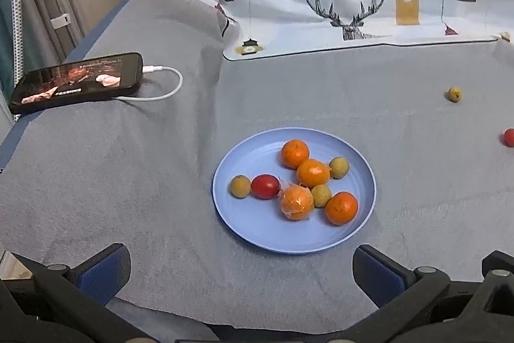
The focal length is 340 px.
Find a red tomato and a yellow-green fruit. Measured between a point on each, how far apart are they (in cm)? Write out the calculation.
Red tomato: pixel (265, 186), depth ≈ 41.1 cm
Yellow-green fruit: pixel (339, 165), depth ≈ 42.9 cm
Difference across the image ≈ 10.0 cm
Depth difference = 42.9 − 41.1 = 1.8 cm
Straight-line distance = √(difference across the image² + depth difference²) = √(10.0² + 1.8²) = 10.2 cm
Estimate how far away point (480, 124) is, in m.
0.481
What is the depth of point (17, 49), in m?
0.610
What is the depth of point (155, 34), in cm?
45.8
